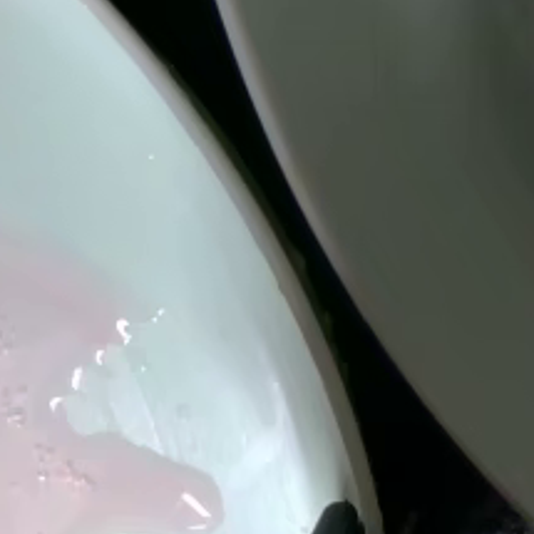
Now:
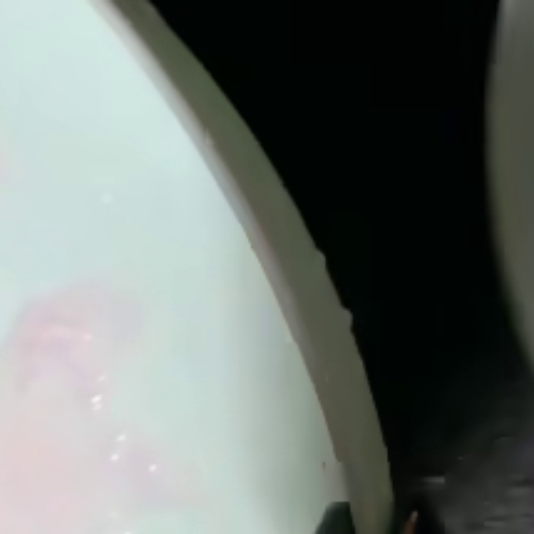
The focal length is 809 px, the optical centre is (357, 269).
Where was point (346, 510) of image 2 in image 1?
on the gripper
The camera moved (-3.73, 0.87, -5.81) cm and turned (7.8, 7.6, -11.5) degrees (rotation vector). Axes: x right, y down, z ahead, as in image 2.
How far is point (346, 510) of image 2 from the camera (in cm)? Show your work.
Same point in image 1: it moves with the camera, so can't triangulate
Depth by eye ≈ 8.8 cm
